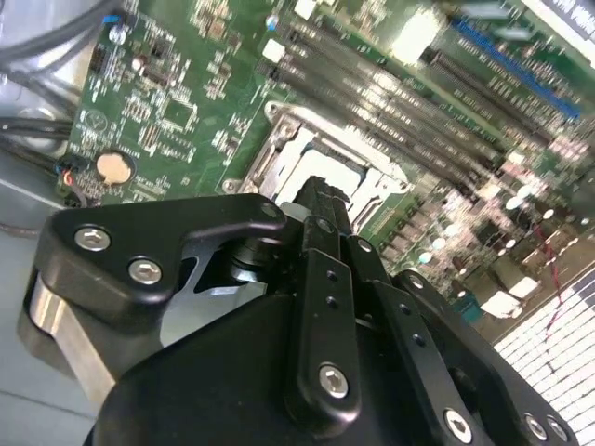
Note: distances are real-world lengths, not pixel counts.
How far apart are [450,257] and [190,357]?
239mm

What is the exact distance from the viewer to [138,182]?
9.15 inches

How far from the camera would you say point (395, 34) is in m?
0.19

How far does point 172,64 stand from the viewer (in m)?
0.20

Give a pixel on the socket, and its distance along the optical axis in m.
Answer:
[321,153], 0.216 m

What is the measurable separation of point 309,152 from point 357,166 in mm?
32

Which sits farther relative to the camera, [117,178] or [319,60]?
[117,178]

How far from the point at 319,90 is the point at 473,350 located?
0.15 m

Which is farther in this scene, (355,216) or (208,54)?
(355,216)

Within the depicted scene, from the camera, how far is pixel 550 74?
0.17 m

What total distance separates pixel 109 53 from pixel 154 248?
0.17m

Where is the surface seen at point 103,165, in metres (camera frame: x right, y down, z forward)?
(-0.115, -0.033, 0.220)

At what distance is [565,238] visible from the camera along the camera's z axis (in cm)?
23.8

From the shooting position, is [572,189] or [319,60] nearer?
[319,60]

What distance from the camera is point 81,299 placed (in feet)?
0.22

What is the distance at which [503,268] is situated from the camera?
10.07 inches

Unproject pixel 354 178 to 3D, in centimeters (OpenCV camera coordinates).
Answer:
(3.6, -2.6, 22.4)

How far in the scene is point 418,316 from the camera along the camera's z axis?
93 mm
